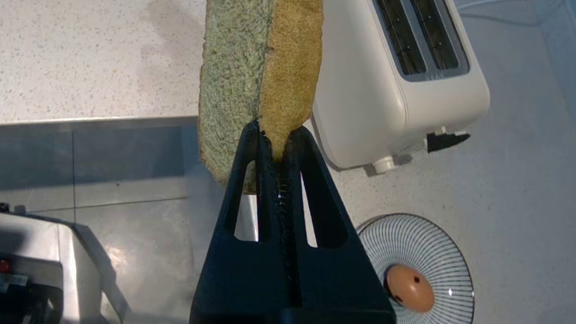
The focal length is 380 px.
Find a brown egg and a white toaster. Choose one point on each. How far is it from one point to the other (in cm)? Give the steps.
Brown egg: pixel (408, 288), depth: about 42.7 cm
White toaster: pixel (405, 49), depth: about 36.2 cm
Difference across the image: about 25.8 cm
Depth difference = 42.7 - 36.2 = 6.5 cm
Straight-line distance = sqrt(difference across the image^2 + depth difference^2) = sqrt(25.8^2 + 6.5^2) = 26.6 cm
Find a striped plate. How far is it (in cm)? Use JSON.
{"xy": [440, 264], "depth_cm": 47.7}
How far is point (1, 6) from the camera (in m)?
0.442
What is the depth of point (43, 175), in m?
1.209
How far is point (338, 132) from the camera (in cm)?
43.8
